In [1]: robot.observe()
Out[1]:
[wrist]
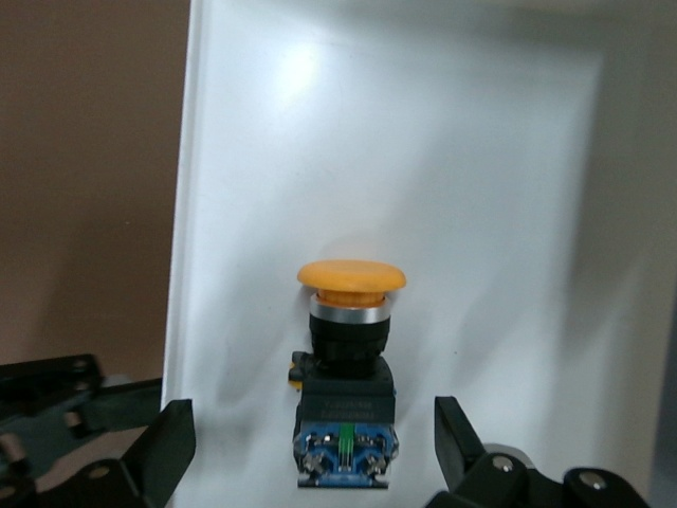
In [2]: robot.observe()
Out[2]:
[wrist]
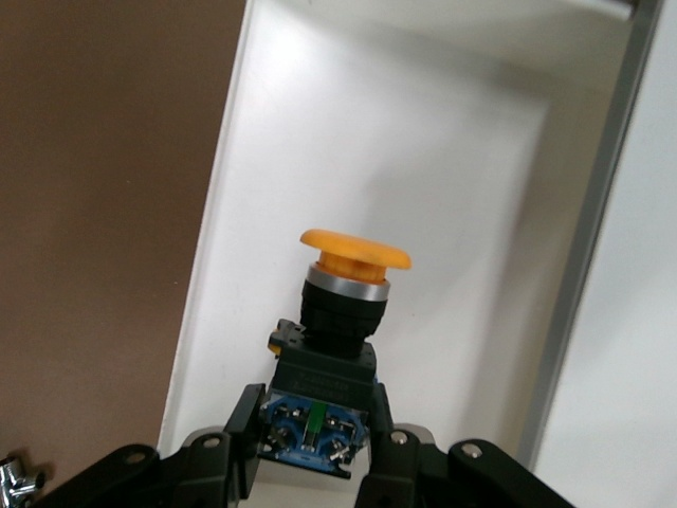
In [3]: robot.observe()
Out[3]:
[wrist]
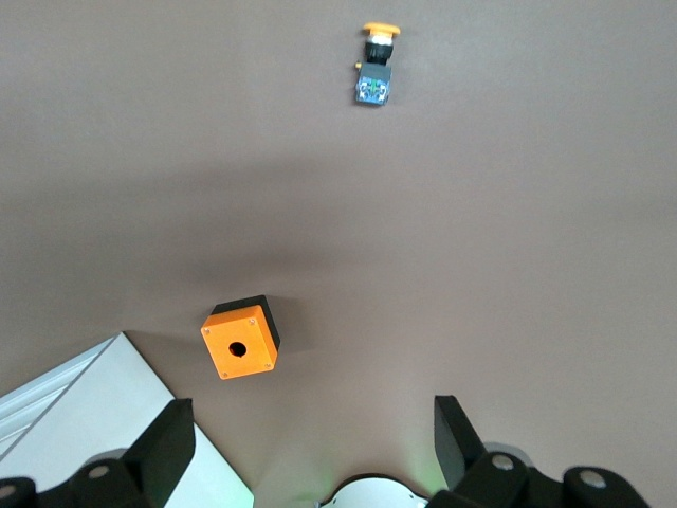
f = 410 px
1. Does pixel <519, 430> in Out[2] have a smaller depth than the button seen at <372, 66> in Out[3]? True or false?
true
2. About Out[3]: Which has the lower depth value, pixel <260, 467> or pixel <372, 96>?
pixel <372, 96>
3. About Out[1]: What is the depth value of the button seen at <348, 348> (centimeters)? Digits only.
15.2
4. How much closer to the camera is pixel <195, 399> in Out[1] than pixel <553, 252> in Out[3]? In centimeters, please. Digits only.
34.3
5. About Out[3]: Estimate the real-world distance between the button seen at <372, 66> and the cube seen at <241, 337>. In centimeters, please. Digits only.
34.2
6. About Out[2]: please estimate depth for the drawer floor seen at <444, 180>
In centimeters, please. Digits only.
22.5
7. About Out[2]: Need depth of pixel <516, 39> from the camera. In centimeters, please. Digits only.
21.1
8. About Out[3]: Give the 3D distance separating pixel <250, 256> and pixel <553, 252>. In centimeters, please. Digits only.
38.7
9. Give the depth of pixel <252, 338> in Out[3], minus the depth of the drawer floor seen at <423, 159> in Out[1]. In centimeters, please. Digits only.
32.5
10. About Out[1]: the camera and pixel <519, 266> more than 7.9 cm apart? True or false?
true
